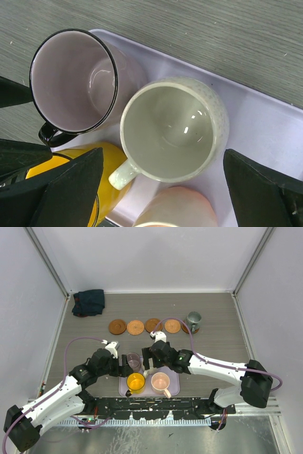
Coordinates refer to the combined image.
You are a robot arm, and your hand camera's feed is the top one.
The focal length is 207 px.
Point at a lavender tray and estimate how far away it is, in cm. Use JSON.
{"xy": [273, 136], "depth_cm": 21.8}
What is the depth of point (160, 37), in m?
0.24
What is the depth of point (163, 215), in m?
0.18
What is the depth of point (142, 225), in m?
0.17
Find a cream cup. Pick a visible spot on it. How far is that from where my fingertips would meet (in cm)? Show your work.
Where the fingertips would meet: pixel (162, 153), depth ~ 14.9 cm
Cream cup: pixel (173, 132), depth ~ 24.1 cm
Forward = object depth - fingertip depth = 24.1 - 14.9 = 9.2 cm
Right of the fingertips ~ 1.2 cm
Down from the fingertips ~ -1.4 cm
Straight-line distance = sqrt(forward**2 + right**2 + down**2) = sqrt(9.2**2 + 1.2**2 + (-1.4)**2) = 9.4 cm
